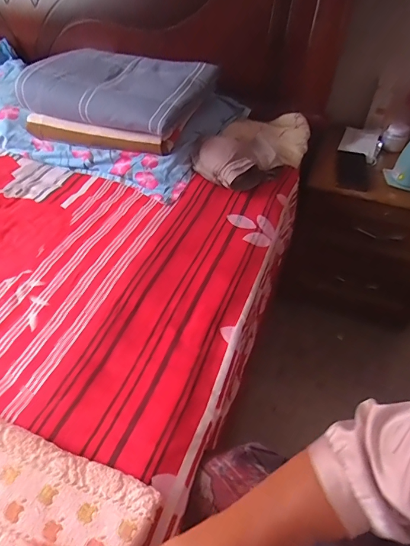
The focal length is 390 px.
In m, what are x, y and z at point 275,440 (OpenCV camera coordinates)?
(0.184, 0.437, 1.015)

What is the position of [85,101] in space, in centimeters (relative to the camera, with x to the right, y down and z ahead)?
(-25.3, -36.3, 82.6)

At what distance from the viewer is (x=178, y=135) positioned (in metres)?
0.890

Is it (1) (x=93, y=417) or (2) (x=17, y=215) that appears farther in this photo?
(2) (x=17, y=215)

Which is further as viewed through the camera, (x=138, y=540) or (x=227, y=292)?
(x=227, y=292)

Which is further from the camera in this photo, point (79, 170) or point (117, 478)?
point (79, 170)

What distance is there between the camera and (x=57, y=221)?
2.508 feet

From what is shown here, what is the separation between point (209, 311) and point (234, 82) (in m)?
0.868

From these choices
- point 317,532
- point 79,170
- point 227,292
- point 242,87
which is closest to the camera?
point 317,532

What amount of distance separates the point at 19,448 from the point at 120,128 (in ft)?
2.103

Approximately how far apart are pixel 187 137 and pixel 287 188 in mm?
262

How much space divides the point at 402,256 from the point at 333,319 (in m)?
0.293

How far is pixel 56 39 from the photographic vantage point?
4.040 ft

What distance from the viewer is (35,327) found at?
1.898 feet

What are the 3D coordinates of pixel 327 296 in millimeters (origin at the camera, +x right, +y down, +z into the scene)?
(374, 73, 1192)

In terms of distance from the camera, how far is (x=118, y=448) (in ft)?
1.552

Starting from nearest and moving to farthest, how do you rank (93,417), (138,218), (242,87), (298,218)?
(93,417) < (138,218) < (298,218) < (242,87)

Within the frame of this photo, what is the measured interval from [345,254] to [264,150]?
1.284ft

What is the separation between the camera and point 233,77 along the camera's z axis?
46.57 inches

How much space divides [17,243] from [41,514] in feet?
1.561

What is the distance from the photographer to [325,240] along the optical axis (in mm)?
1082

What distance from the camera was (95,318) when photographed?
0.575 metres

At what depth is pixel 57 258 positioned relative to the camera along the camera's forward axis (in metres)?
0.689
